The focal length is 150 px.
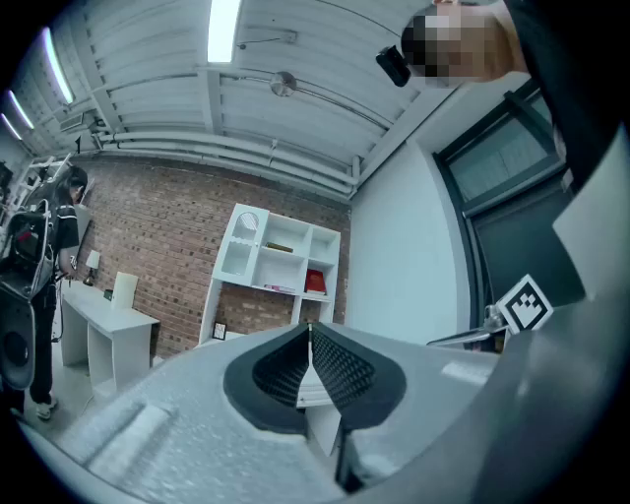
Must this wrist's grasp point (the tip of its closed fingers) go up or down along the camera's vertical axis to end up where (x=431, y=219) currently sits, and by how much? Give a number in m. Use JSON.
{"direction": "up", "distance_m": 0.259}

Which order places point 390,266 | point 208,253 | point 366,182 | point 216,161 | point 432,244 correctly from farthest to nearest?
point 366,182 > point 216,161 > point 208,253 > point 390,266 > point 432,244

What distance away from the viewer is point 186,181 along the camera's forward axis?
1351mm

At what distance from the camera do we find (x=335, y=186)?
1641 millimetres

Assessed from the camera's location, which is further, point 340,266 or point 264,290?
point 340,266

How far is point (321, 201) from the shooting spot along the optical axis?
1.885 metres

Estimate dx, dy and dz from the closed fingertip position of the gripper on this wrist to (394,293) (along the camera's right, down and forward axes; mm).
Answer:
(619, 292, 926)

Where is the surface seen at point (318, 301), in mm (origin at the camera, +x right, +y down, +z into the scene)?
(61, 553, 1507)

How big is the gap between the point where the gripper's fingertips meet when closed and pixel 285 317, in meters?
1.420

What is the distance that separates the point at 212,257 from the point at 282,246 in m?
0.721

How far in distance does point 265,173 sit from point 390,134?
1.470m

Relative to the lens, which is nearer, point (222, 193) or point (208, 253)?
point (208, 253)

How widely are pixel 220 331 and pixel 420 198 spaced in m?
1.940

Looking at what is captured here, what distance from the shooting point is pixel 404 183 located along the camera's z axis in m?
1.139

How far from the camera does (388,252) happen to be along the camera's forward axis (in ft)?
3.943

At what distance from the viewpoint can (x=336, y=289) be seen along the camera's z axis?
161.8cm

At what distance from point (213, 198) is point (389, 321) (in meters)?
2.068

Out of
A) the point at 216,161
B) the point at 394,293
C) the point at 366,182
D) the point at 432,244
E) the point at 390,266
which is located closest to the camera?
the point at 432,244

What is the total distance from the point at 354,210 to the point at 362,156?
69.9cm

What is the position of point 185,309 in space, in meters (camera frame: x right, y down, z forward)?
(-1.168, 0.559, 1.067)

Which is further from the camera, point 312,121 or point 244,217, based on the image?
point 312,121

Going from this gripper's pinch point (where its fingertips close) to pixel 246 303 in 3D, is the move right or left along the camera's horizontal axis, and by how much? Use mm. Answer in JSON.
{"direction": "left", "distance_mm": 623}

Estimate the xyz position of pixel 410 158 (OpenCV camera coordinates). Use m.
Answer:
(0.883, -0.811, 1.073)

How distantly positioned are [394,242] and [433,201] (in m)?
0.447

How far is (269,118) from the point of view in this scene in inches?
50.16

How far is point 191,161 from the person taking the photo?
142.2cm

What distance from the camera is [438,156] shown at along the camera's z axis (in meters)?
1.043
